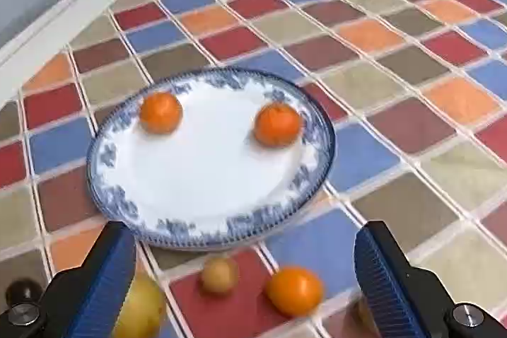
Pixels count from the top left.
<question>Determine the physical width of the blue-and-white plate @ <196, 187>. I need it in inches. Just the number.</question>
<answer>9</answer>
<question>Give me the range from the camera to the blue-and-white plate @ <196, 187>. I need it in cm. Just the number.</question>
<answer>36</answer>
